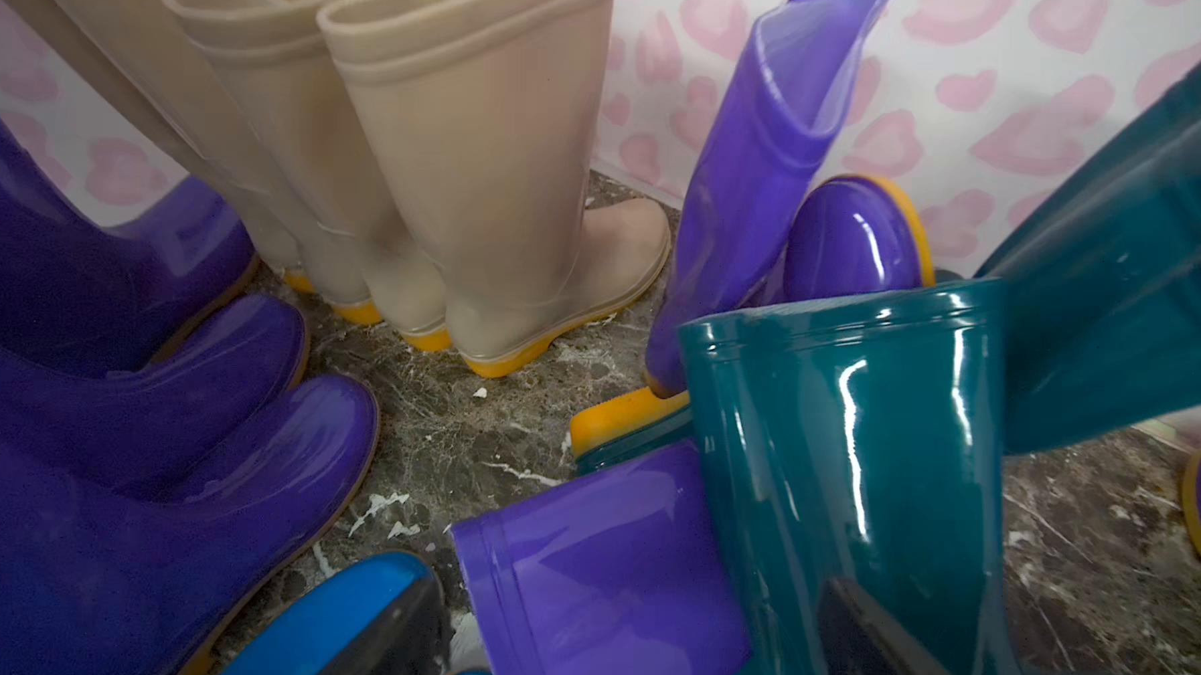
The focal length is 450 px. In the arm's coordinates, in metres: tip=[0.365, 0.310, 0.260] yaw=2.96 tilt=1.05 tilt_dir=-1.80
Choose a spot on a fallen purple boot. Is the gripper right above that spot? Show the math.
Fallen purple boot: pixel (602, 595)
Spot straight below the gripper: (607, 634)
Error right in the picture ≈ -0.003 m
Error up in the picture ≈ 0.013 m
Picture right, in the arm's axes = (cos(yaw), sin(yaw)) = (cos(2.96), sin(2.96)) = (-0.984, 0.181)
Picture up, in the arm's axes = (-sin(yaw), cos(yaw)) = (-0.181, -0.984)
Move = error right × picture right + error up × picture up = -0.003 × (-0.984, 0.181) + 0.013 × (-0.181, -0.984) = (0.001, -0.013) m
Target = tip + move = (0.365, 0.310) + (0.001, -0.013) = (0.366, 0.297) m
Length of the move = √(0.001² + (-0.013)²) = 0.013 m
Lined up (within 0.02 m)? 0.013 < 0.02, so yes
